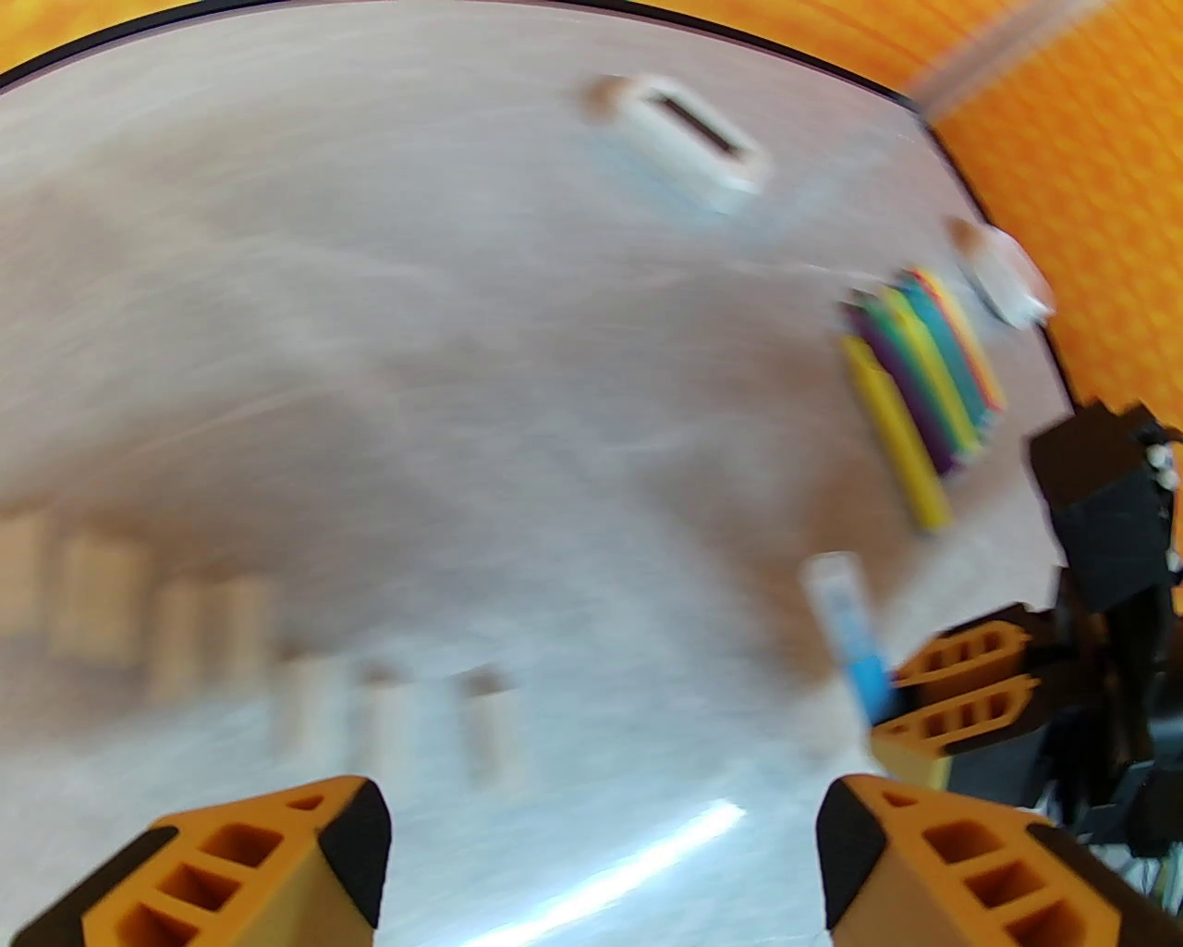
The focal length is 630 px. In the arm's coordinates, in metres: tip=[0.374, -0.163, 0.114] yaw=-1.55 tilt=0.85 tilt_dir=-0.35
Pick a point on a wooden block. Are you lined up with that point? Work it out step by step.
Wooden block: pixel (174, 643)
Where the gripper would land if lowered straight down: (430, 732)
Gap right in the picture ≈ -0.086 m
Gap up in the picture ≈ 0.021 m
Picture right, in the arm's axes = (cos(yaw), sin(yaw)) = (cos(-1.55), sin(-1.55)) = (0.021, -1.000)
Picture up, in the arm's axes = (-sin(yaw), cos(yaw)) = (1.000, 0.021)
Move = gap right × picture right + gap up × picture up = -0.086 × (0.021, -1.000) + 0.021 × (1.000, 0.021) = (0.019, 0.086) m
Goal = tip + move = (0.374, -0.163) + (0.019, 0.086) = (0.393, -0.077) m
Distance to move = √(0.019² + 0.086²) = 0.088 m
Lined up (within 0.02 m)? 0.088 ≥ 0.02, so no
